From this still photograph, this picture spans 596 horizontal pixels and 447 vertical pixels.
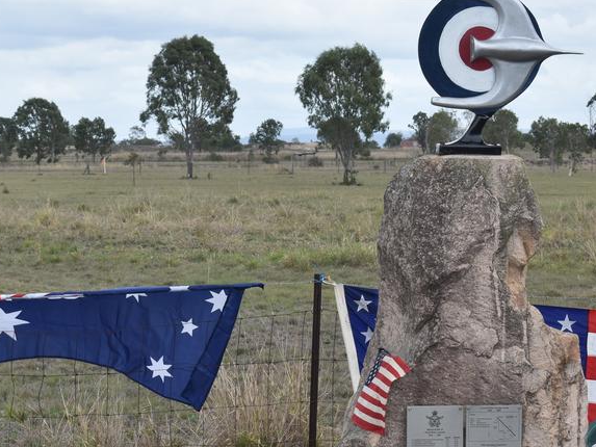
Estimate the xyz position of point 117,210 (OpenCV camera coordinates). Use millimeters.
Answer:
(-4113, -300, 28338)

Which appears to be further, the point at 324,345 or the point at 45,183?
the point at 45,183

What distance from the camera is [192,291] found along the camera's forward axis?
7.26 meters

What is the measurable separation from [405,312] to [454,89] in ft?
3.40

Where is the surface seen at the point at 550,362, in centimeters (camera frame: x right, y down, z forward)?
(111, 61, 558)

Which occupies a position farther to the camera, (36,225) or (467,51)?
(36,225)

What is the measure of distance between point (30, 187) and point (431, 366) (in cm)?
4209

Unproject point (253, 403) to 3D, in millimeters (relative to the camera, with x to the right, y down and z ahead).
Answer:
(-303, 1228, 8482)

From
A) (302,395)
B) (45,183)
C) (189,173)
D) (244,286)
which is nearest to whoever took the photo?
(244,286)

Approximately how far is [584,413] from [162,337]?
2.60 meters

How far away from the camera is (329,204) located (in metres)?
32.5

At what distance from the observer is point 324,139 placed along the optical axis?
59.2m

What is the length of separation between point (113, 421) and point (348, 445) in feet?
10.4

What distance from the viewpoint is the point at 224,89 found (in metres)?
72.0

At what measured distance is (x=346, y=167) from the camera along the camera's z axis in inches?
2108

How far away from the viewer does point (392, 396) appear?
217 inches

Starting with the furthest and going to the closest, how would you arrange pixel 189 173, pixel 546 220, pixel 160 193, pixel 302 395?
1. pixel 189 173
2. pixel 160 193
3. pixel 546 220
4. pixel 302 395

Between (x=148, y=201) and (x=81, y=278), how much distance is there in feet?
45.9

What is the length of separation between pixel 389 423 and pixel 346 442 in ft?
0.67

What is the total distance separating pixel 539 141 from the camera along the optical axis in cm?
7556

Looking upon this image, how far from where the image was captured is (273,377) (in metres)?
9.19

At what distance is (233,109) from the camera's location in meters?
73.7
